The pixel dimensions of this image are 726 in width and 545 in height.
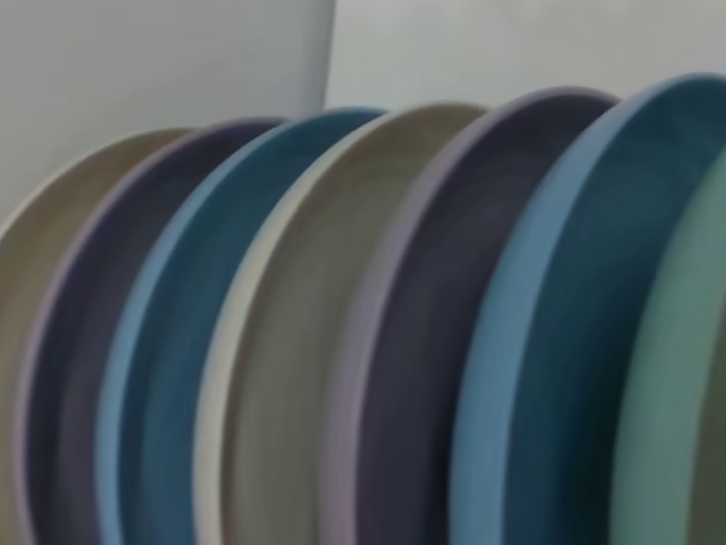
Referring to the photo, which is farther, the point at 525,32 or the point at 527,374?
the point at 525,32

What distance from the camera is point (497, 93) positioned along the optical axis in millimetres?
473

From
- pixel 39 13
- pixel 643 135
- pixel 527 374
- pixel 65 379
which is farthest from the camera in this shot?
pixel 39 13

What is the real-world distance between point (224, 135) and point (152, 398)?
90mm

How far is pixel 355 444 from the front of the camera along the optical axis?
0.241 m

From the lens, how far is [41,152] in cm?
42.3

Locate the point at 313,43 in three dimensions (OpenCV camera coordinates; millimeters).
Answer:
(-23, -105, 522)

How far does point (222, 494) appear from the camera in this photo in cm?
26.6

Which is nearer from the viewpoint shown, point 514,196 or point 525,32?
point 514,196

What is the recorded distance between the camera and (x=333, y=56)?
1.727 feet

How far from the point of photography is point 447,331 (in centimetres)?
26.4

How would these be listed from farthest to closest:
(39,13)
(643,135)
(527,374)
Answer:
1. (39,13)
2. (643,135)
3. (527,374)

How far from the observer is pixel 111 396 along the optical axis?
0.925 ft

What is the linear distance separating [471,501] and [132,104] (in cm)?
27.6

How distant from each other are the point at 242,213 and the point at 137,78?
16.7cm

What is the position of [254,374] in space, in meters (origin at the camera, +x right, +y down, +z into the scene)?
(-0.026, 0.024, 0.273)

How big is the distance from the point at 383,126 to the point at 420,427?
0.283ft

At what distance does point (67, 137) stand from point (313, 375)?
189mm

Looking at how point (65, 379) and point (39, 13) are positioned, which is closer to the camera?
point (65, 379)

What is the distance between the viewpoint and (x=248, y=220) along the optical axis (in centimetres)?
30.8

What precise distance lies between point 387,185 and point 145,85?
0.184 m

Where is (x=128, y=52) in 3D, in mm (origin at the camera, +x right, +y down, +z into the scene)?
(-91, -85, 450)

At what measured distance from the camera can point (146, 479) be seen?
286 mm
